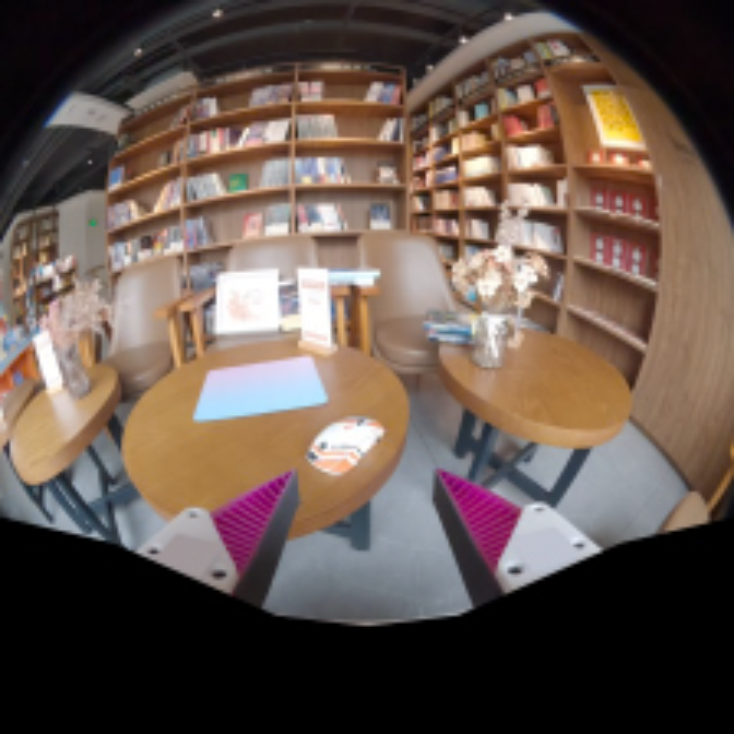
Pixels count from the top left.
Turning the picture 90 degrees anticlockwise into portrait, which half would hold the upright white display, the bottom or top?
a: bottom
b: top
-> a
Would a gripper nudging the upright white display straight to the image's closest side edge push it right or left?
a: left
b: right
-> a
If y grows downward from the top of the photo, does the mouse have a smaller y than the upright white display?
a: no
b: yes
-> a
